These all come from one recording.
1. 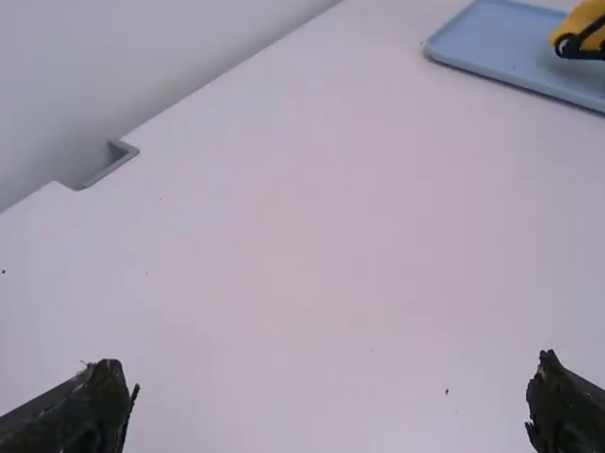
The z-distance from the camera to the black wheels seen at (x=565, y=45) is 0.460 metres.
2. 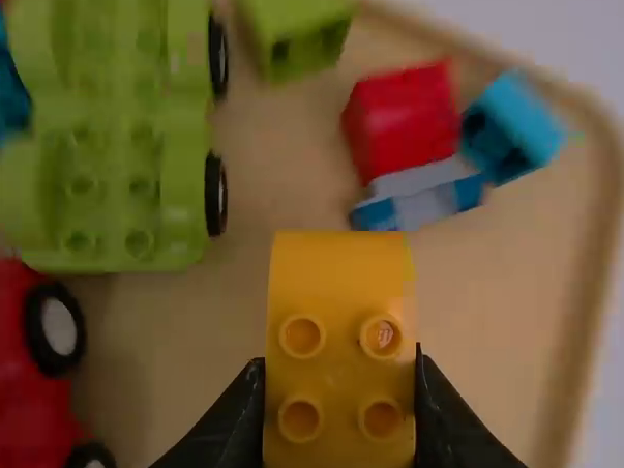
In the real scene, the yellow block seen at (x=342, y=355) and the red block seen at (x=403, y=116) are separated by 0.074 metres, point to point.
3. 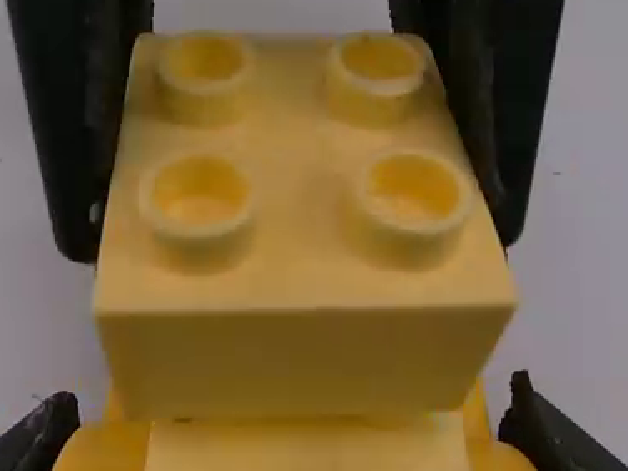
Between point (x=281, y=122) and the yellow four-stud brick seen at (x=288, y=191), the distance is 0.009 metres.
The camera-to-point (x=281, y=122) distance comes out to 0.062 metres.
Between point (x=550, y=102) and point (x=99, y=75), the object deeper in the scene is point (x=550, y=102).
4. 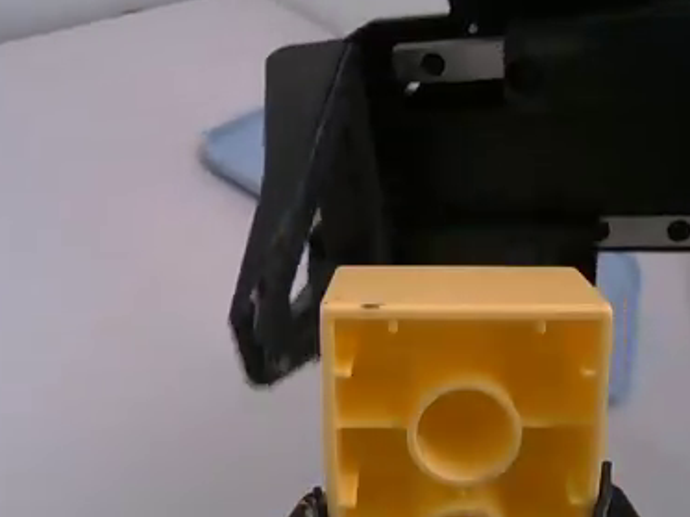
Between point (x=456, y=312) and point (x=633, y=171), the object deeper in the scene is point (x=633, y=171).
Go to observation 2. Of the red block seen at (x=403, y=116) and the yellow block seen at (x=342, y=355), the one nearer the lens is the yellow block.
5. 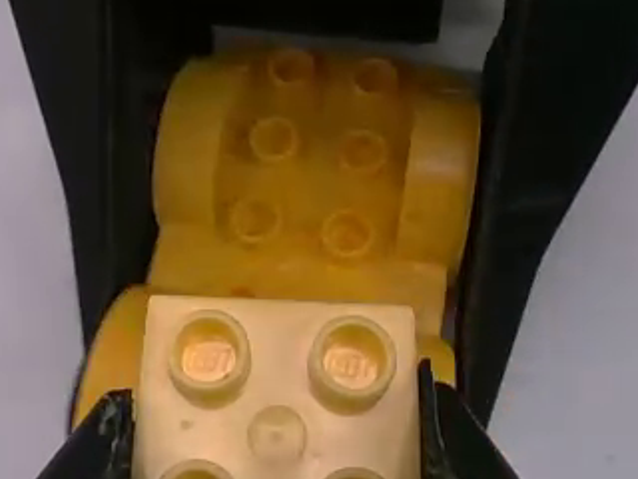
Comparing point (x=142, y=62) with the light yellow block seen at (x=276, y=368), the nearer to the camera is the light yellow block seen at (x=276, y=368).
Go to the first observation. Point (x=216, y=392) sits 0.228 metres from the camera.
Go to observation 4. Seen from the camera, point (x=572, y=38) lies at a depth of 0.146 metres.
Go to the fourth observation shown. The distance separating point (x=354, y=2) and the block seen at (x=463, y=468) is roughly 0.888 metres.
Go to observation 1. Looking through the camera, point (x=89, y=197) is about 0.336 metres away.
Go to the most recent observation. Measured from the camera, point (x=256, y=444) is 0.089 metres away.
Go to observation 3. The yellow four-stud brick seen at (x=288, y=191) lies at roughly 0.058 metres from the camera.
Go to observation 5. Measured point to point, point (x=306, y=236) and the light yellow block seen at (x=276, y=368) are 0.042 metres apart.
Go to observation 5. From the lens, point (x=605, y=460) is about 0.145 metres away.
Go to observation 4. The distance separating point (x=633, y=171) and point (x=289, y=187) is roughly 0.080 metres.
